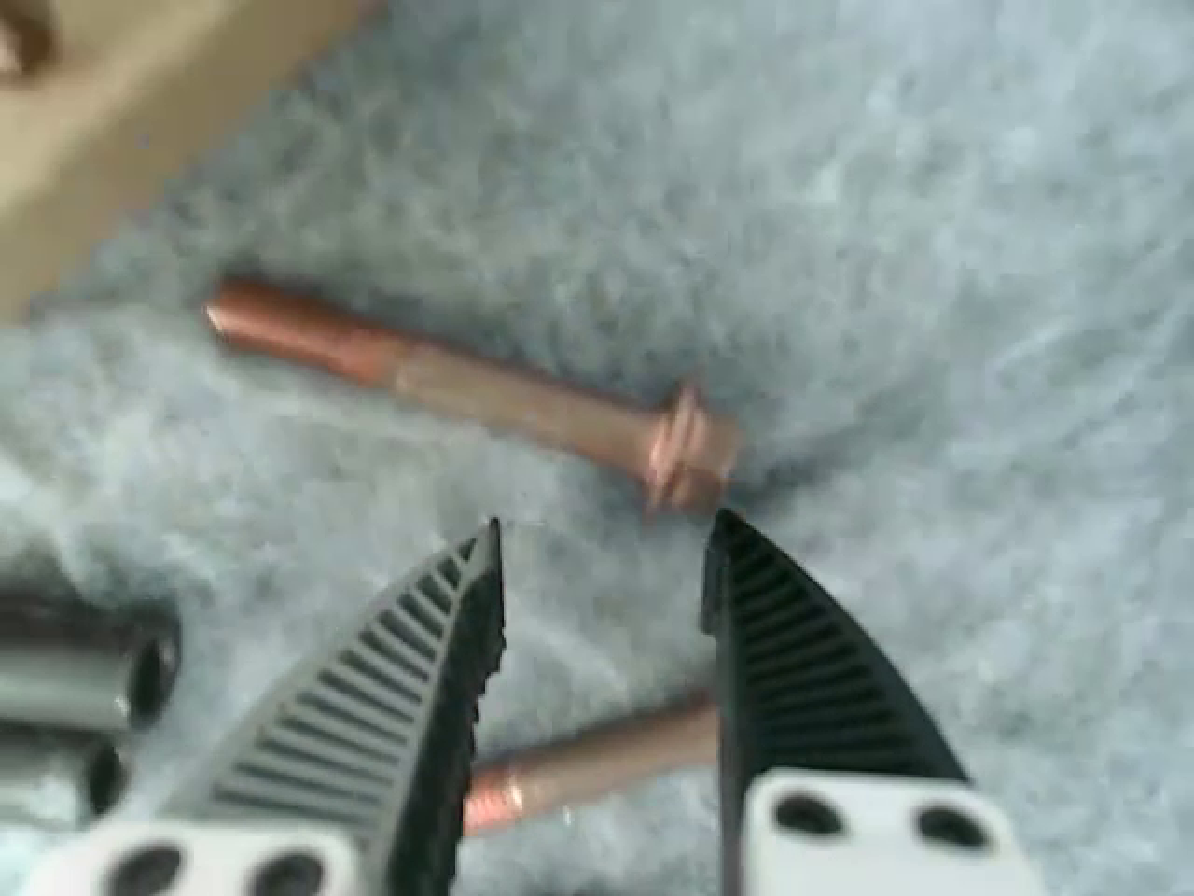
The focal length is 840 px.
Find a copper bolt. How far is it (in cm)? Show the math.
Location: (469, 387)
Endpoints: (233, 278), (731, 469)
Size in the image = sqrt((731 - 233)**2 + (469 - 278)**2) = 533 px
Real size ~ 8.2 cm
Distance = focal length * real size / size in the image = 840 * 8.2 / 533 = 12.9 cm
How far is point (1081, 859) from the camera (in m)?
0.143
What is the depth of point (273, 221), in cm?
13.0
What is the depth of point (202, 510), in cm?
14.1
